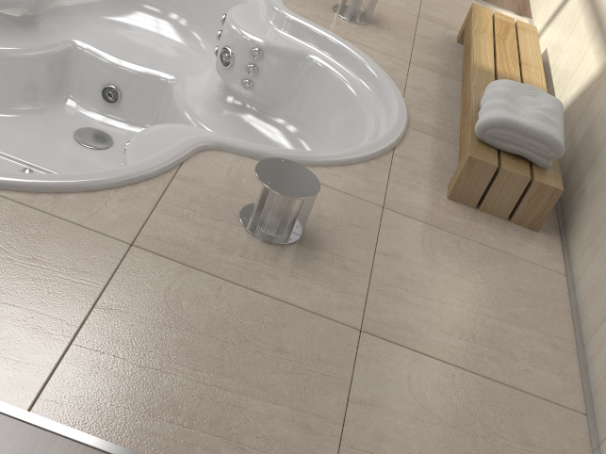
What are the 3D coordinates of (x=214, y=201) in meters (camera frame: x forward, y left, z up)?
(1.91, 0.20, 0.06)

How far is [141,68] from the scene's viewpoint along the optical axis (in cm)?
318

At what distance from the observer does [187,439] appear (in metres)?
1.34

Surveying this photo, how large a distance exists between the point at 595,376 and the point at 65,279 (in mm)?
1115

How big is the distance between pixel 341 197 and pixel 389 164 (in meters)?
0.28

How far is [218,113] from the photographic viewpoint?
3059 mm

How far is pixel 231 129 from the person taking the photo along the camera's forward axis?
9.87 feet

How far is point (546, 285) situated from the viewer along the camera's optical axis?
2.07 meters

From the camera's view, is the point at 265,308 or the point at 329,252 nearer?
the point at 265,308

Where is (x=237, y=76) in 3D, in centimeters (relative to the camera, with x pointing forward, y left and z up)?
(293, 23, 52)

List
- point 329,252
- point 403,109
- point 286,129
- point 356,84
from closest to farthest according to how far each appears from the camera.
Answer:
point 329,252
point 403,109
point 356,84
point 286,129

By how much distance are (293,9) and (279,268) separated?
59.4 inches

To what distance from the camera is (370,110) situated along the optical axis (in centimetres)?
267

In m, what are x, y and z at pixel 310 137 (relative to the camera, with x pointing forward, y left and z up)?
(2.96, -0.03, 0.31)

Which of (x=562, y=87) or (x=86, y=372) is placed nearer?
(x=86, y=372)

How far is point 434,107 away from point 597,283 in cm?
94

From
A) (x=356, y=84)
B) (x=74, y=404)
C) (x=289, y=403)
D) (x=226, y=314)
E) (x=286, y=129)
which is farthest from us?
(x=286, y=129)

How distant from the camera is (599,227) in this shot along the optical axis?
6.88ft

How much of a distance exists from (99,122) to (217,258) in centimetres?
168

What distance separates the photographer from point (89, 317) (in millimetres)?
1485

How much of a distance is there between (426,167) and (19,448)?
1472 mm

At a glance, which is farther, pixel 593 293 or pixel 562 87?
pixel 562 87

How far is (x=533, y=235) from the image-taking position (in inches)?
88.8
